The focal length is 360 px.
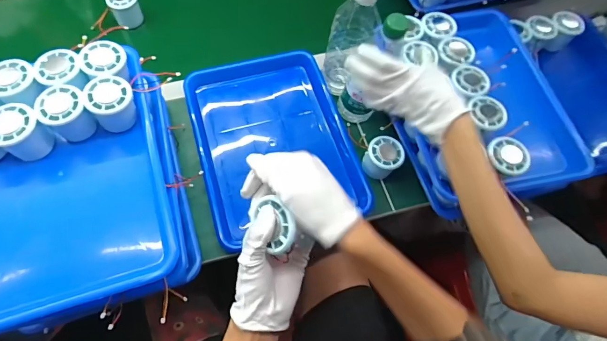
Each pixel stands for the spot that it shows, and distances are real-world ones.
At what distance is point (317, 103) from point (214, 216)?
277 mm

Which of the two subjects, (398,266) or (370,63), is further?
(370,63)

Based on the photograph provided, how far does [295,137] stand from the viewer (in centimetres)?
63.6

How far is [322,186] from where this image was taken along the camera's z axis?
1.086 ft

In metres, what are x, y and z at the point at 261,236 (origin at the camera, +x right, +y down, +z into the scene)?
(-0.041, 0.062, 0.343)

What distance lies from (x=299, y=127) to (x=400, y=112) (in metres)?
0.213

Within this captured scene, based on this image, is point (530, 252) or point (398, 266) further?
point (530, 252)

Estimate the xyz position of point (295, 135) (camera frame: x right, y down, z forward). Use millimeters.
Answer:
(-16, -63, 638)

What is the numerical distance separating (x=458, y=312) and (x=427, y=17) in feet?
1.586

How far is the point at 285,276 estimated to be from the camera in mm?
380

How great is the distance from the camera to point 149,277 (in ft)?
1.284

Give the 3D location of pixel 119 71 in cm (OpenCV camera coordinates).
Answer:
(-24.1, -13.0, 44.5)

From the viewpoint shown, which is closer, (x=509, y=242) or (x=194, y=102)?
(x=509, y=242)

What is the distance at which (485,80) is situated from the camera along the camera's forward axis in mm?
564

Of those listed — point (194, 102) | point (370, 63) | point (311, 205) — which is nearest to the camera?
point (311, 205)

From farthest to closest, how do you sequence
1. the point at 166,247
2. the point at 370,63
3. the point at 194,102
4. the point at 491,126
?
the point at 194,102 > the point at 491,126 > the point at 370,63 > the point at 166,247

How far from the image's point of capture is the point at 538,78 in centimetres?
62.4

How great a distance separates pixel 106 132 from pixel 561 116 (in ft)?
2.227

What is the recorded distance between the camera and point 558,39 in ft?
2.405

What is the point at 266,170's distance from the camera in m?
0.357

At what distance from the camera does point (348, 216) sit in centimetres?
34.1

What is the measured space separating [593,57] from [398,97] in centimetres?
59.4

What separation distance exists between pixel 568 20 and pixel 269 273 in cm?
80.1
